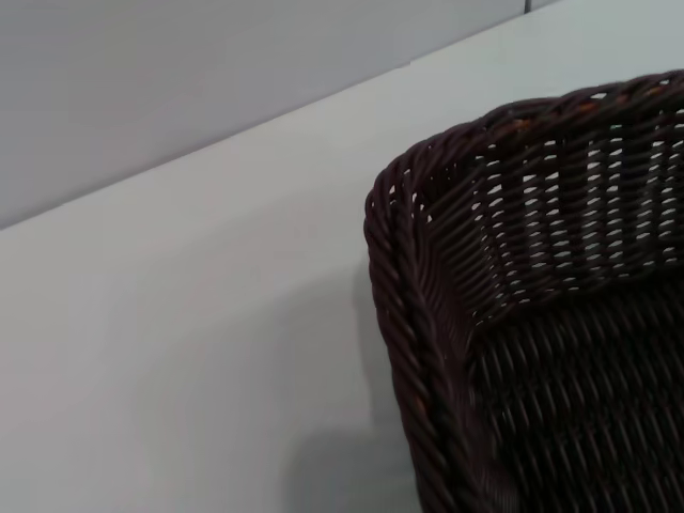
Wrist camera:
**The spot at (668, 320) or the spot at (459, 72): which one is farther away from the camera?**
the spot at (459, 72)

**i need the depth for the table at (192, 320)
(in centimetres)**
around 42.1 cm

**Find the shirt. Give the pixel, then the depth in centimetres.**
I'd need a view that shows the shirt, and this one doesn't.

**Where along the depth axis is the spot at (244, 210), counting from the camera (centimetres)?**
around 46.7 cm

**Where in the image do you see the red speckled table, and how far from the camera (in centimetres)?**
I don't see any red speckled table in this image.

